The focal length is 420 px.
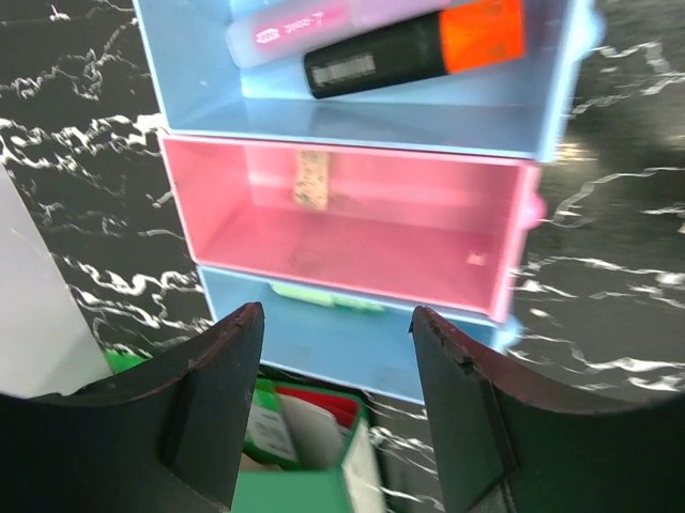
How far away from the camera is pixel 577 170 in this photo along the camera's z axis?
214 mm

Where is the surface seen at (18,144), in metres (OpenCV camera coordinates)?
(-0.271, -0.096, 0.343)

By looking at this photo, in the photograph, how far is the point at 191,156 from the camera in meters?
0.215

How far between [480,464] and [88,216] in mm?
384

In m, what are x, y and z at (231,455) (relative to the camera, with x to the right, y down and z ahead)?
(-0.030, 0.052, 0.110)

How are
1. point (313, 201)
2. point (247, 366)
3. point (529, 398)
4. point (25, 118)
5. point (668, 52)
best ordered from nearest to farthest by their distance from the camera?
1. point (529, 398)
2. point (247, 366)
3. point (668, 52)
4. point (313, 201)
5. point (25, 118)

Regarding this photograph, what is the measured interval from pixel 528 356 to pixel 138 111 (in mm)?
317

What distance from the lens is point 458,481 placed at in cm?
9.8

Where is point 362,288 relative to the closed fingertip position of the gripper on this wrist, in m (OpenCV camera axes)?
(0.011, -0.006, 0.059)

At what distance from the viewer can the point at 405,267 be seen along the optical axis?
222mm

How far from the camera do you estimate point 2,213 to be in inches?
14.50

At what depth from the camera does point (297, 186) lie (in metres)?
0.254

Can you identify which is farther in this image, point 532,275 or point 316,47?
point 532,275

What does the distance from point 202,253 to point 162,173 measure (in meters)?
0.109

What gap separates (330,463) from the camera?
16.28 inches

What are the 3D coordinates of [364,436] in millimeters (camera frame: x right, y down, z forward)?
(18, 155, 365)

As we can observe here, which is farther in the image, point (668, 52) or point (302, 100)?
point (302, 100)

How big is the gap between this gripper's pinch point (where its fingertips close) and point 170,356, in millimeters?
66

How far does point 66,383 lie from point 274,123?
41.5 cm

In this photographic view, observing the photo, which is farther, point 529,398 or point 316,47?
point 316,47

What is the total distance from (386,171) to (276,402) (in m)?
0.243

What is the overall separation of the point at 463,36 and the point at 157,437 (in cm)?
18.9

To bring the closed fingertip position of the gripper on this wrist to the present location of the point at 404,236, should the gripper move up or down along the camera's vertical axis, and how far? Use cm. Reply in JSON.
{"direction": "up", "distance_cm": 3.3}

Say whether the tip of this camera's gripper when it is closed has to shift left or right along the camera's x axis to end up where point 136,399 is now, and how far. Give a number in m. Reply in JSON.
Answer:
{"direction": "left", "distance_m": 0.030}

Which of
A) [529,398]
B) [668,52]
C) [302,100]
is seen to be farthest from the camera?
[302,100]

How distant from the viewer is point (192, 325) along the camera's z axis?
1.299 ft

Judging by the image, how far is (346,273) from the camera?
0.721 ft
